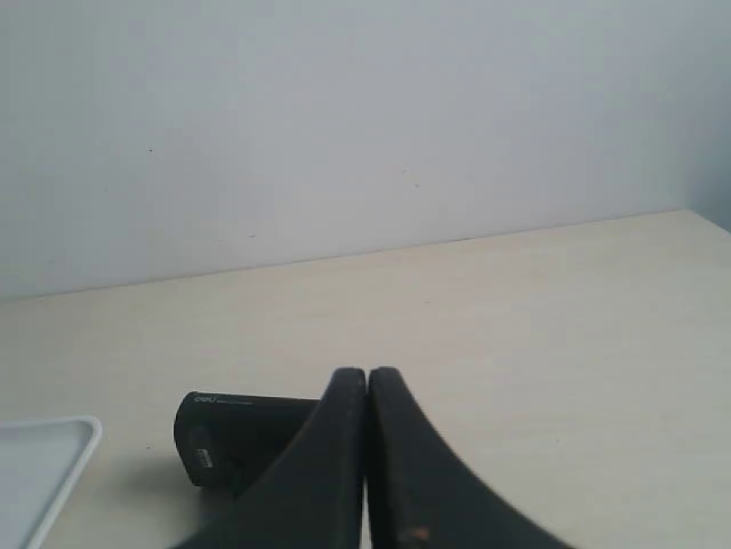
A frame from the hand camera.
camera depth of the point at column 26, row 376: 21.6in
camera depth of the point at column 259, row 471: 13.8in
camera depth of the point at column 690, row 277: 22.8in
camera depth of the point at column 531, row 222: 28.4in
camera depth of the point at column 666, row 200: 28.3in
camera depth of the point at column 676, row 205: 28.5in
